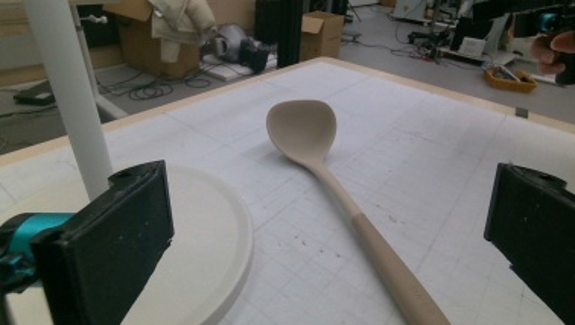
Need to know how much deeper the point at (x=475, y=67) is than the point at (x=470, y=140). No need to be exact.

266cm

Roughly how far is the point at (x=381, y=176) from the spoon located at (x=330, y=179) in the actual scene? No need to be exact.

7cm

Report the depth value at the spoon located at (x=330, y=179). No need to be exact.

34cm

